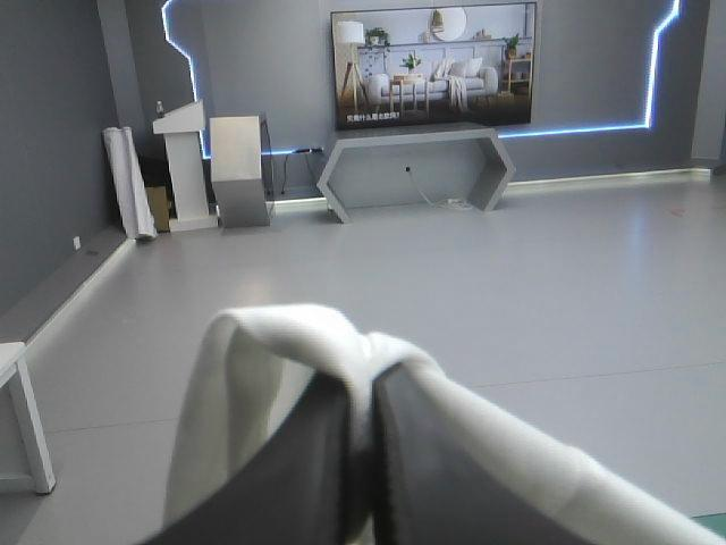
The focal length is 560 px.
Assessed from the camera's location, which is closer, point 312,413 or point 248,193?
point 312,413

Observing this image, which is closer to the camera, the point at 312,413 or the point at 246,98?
the point at 312,413

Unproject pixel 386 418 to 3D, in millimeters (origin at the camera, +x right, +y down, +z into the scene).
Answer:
(4, 28, 89)

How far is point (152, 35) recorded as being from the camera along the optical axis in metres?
4.853

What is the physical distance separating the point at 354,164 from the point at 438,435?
15.614ft

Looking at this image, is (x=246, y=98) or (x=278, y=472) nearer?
(x=278, y=472)

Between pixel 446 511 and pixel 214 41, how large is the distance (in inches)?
207.96

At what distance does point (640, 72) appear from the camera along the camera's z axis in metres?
5.149

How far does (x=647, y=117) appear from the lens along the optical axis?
5.255 m

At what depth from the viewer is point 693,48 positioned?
16.783 feet

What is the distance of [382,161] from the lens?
4805 mm

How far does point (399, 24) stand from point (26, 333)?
12.326 ft

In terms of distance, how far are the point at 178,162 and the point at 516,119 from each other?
3037mm

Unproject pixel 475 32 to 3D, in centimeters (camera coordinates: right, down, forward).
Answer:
(103.5, -187.4, 497.9)

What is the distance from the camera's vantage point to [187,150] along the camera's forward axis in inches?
184.53

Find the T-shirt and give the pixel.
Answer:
(260, 341)

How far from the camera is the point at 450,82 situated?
5075 mm

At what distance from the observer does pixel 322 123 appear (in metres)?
5.140
